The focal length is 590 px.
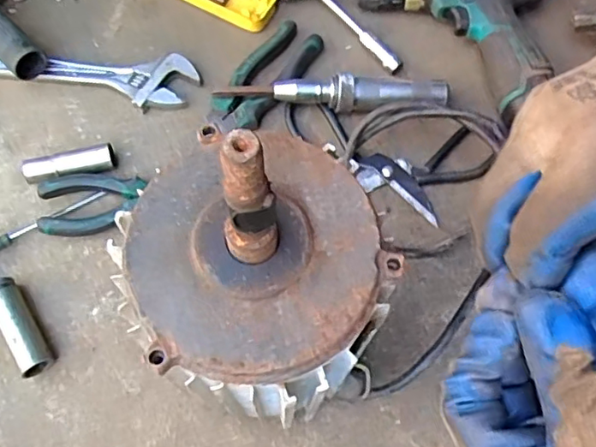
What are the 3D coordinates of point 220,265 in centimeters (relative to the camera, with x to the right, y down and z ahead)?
(-3.8, 2.0, 28.5)

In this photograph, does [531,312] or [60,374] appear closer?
[531,312]

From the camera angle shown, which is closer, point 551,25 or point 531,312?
point 531,312

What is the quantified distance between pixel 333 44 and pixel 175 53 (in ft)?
0.544

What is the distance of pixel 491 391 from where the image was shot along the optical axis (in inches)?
9.85

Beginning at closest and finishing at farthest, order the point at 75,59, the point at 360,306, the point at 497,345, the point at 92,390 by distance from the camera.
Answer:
1. the point at 497,345
2. the point at 360,306
3. the point at 92,390
4. the point at 75,59

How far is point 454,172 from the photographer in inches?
21.84

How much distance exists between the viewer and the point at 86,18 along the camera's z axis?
0.598 m

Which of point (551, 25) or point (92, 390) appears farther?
point (551, 25)

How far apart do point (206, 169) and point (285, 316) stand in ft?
0.298

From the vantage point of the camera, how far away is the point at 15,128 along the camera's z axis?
0.540 metres

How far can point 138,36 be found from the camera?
0.598 m

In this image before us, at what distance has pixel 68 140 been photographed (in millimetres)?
543

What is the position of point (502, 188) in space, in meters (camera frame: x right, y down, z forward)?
(0.082, -0.014, 0.236)

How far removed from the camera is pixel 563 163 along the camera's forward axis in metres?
0.207

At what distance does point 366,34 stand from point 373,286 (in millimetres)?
383

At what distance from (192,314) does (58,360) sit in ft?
0.788

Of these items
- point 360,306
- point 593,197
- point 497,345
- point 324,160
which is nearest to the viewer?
point 593,197

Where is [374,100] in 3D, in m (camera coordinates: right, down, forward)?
(0.074, -0.118, 0.562)

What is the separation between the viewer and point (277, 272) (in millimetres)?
285

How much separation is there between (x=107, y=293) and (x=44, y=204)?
0.330ft

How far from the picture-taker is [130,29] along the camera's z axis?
0.601 m

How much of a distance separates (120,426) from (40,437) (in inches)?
2.28
